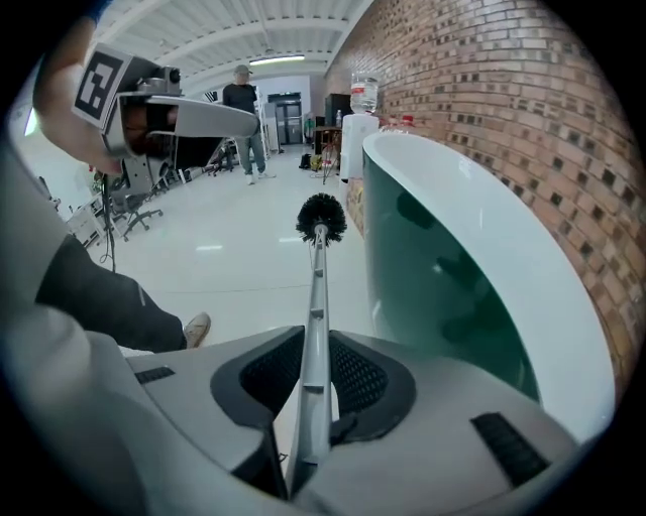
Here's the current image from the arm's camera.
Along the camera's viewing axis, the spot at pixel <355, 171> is 145.8 centimetres out.
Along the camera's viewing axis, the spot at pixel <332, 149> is 216.2 centimetres out.
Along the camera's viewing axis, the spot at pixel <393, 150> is 42.5 centimetres out.
